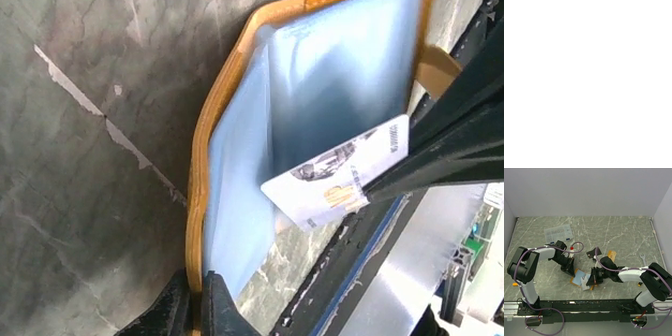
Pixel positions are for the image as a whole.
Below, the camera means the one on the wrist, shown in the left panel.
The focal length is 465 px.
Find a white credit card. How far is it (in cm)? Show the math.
Pixel: (335, 171)
Endpoints: (281, 210), (406, 147)
Size in the image = sqrt((406 - 281)**2 + (210 - 147)**2) = 140 px
Physical size ~ 5.4 cm
Distance from the camera = focal length * physical size / size in the image = 465 * 5.4 / 140 = 17.9 cm
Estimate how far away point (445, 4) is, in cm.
26.9
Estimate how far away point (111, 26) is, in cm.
11.3
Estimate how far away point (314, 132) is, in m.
0.179
